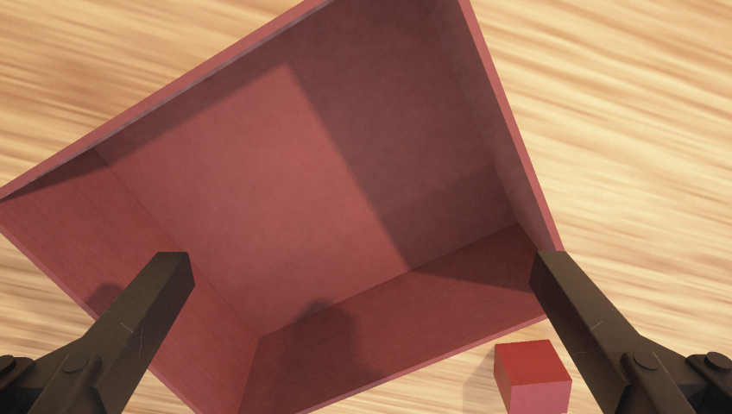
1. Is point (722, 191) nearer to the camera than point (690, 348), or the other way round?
point (722, 191)
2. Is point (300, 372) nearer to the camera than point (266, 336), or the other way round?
point (300, 372)
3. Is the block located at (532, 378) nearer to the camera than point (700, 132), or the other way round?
point (700, 132)
